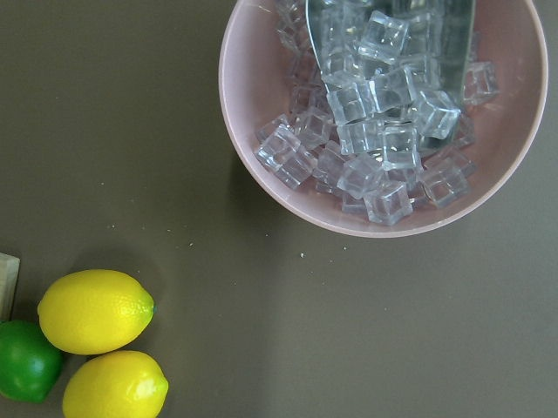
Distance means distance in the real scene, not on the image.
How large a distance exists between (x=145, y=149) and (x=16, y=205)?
5.34 inches

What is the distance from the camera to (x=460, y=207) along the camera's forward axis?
254mm

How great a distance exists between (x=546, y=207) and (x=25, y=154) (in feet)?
1.524

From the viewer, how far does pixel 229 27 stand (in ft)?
0.840

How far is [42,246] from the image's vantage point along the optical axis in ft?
1.232

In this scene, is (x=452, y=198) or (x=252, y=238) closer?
(x=452, y=198)

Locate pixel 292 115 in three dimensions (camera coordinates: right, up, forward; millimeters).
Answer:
(10, 75, 325)

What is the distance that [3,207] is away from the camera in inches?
14.87

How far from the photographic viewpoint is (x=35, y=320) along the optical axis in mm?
377

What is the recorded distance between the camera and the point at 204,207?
362mm

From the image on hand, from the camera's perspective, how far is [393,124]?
26.0 cm

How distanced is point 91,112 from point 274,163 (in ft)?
0.637

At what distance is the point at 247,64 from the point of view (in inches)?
11.37

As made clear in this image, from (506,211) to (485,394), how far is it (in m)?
0.159

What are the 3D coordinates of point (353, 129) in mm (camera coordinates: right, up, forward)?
(48, 52, 265)

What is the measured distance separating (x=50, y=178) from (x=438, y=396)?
400mm

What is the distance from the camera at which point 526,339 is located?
0.341m

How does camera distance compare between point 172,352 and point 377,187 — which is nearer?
point 377,187

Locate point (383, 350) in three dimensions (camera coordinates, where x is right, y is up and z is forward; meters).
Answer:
(0.090, -0.125, 0.351)

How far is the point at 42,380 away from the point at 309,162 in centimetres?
28.5
